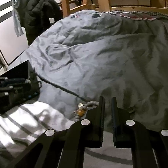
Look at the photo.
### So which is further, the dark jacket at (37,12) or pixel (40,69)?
The dark jacket at (37,12) is farther.

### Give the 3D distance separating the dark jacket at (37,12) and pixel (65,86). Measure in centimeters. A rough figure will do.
Roughly 124 cm.

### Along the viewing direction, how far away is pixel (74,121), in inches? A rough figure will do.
9 in from the camera.

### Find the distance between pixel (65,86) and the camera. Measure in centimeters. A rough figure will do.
30 cm from the camera.

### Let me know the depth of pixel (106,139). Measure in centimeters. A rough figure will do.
That's 19 cm.

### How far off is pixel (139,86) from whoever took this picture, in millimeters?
Somewhere near 233 mm.

